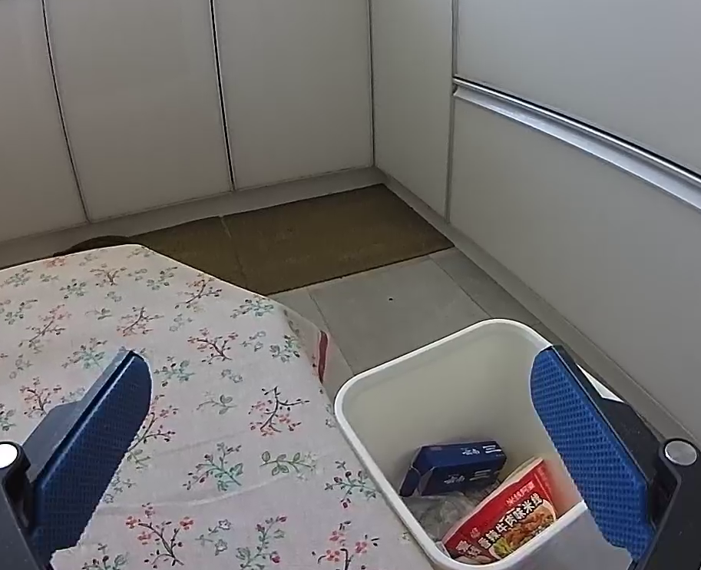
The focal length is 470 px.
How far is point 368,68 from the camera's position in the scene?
3.781 ft

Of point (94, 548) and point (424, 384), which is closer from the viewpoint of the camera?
point (94, 548)

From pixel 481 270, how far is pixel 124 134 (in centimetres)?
90.0

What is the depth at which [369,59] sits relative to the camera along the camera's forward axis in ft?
3.743

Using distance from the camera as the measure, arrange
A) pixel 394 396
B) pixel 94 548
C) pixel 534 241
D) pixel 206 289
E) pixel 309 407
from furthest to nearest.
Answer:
pixel 534 241, pixel 206 289, pixel 394 396, pixel 309 407, pixel 94 548

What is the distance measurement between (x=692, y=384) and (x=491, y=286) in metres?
0.520

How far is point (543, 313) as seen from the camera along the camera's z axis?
0.849 metres

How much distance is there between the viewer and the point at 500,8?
2.129 ft

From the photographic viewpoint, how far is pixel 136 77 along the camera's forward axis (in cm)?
94.7

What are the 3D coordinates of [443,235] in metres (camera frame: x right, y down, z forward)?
(0.230, -0.120, 1.156)

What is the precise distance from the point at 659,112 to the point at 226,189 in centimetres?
102.7

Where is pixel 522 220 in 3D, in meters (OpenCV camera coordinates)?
(0.300, -0.106, 0.782)

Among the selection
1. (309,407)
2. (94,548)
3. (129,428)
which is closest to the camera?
(129,428)

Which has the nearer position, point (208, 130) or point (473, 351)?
point (473, 351)

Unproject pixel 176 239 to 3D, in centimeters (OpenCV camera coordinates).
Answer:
(-45.4, -11.2, 118.0)

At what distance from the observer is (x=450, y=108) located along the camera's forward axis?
885 mm

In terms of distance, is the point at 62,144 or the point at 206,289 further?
the point at 62,144

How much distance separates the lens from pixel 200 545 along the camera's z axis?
0.299m

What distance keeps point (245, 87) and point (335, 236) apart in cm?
43.4

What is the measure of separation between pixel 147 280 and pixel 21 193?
725 mm

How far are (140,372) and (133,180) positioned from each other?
1134mm

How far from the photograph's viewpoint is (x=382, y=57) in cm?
108.6

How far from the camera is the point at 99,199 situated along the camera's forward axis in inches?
42.22
